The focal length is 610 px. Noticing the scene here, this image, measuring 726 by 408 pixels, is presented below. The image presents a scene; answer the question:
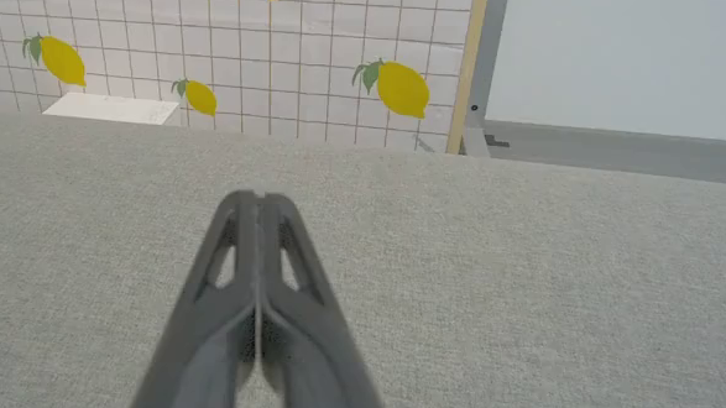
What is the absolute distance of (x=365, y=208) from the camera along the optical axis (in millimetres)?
397

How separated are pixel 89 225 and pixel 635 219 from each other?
0.335m

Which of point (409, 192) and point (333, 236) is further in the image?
point (409, 192)

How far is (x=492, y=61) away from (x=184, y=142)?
2.486ft

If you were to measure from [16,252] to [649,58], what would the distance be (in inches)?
40.91

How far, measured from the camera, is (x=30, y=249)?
32.6 centimetres

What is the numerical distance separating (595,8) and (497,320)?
0.863 meters

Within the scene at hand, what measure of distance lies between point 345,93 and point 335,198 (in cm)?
58.8

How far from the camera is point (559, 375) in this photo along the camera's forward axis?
29.9 cm

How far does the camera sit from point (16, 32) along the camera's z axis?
3.120 feet

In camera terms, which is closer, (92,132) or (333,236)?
(333,236)

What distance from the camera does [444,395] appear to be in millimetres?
282

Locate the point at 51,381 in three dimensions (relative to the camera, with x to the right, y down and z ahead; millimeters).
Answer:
(-138, 81, 259)

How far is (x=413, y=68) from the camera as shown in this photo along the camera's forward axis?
0.933m

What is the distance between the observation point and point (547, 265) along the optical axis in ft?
1.200

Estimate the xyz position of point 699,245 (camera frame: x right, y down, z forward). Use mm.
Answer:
(191, 23, 401)

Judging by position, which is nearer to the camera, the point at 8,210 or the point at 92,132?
the point at 8,210

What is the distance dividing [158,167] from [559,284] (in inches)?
10.30

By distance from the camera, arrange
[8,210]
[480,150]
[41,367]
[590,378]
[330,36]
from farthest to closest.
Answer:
[480,150], [330,36], [8,210], [590,378], [41,367]

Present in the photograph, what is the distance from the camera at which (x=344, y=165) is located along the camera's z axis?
0.448 metres

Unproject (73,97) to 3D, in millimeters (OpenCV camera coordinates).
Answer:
(-510, -188, 1006)

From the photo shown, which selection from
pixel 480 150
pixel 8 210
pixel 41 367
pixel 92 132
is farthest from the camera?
pixel 480 150

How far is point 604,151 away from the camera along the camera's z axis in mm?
1162
